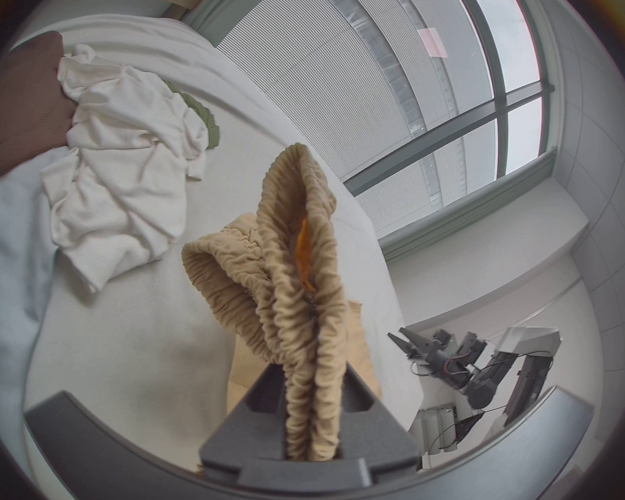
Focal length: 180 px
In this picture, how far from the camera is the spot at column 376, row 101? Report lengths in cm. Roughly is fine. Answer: 93
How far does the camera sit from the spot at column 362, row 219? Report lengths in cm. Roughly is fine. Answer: 120
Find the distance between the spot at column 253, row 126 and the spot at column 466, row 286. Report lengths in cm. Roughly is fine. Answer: 214
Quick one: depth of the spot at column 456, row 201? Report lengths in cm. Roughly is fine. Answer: 143
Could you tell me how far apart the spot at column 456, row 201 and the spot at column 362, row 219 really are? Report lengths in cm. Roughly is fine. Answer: 112
